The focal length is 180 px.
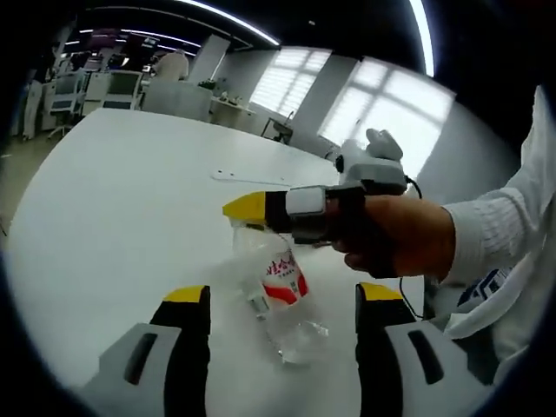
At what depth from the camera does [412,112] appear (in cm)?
184.8

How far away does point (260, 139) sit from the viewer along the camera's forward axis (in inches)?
41.34

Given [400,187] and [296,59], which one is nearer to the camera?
[400,187]

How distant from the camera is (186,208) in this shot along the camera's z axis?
27.6 centimetres

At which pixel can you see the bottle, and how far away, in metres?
[280, 291], 0.144 metres

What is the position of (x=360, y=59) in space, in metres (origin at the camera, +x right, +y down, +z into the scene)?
(1.359, -2.561, 2.205)

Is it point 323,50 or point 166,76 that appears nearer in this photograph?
point 166,76

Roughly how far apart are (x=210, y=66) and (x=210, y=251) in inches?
239.37

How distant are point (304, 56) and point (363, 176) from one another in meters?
4.370

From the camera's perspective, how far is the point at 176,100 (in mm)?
795

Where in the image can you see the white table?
(113,200)

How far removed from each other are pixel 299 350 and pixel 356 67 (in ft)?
11.635

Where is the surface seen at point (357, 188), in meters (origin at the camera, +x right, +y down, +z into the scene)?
(0.061, -0.015, 0.141)

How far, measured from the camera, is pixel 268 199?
15.5 cm

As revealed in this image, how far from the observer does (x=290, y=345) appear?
0.165 meters

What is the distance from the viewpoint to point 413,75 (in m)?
1.689

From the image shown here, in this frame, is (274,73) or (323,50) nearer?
(323,50)

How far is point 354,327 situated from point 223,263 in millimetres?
218

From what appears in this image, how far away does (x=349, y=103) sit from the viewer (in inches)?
97.76

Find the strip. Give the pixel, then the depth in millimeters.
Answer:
(248,179), 486 millimeters
